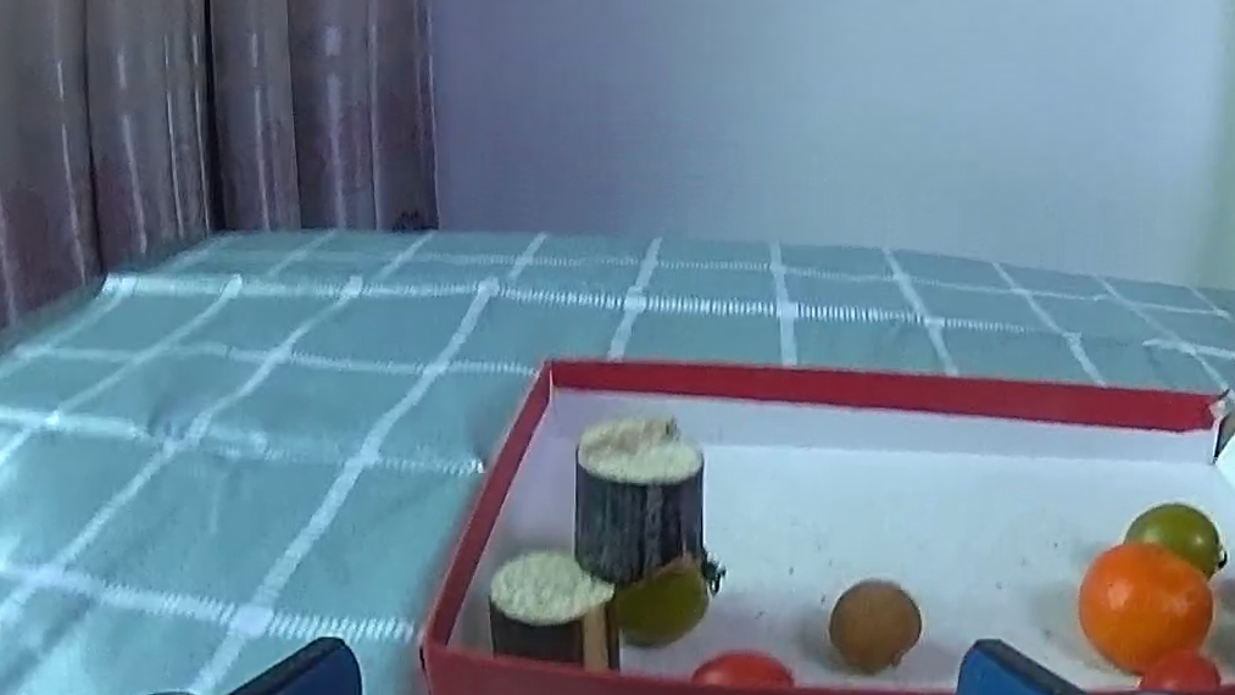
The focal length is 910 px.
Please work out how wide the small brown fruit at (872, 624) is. 2.6 centimeters
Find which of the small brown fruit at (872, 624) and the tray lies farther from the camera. the tray
